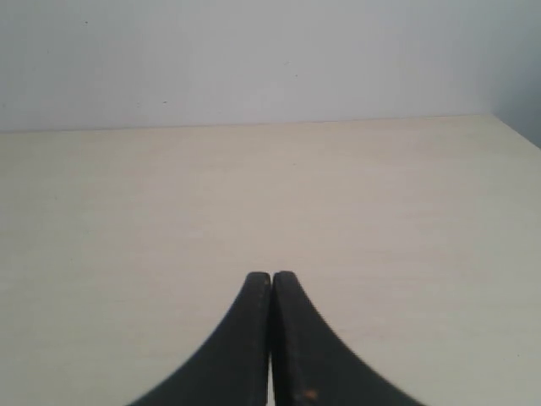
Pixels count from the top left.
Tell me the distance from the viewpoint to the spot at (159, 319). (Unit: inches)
14.0 in
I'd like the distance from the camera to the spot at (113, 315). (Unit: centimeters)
35.8 cm
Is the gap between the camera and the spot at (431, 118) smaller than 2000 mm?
Yes
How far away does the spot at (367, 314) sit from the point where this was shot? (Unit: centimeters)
35.8 cm
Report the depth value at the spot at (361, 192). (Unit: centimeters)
52.0 cm
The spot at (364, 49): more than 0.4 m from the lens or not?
Yes
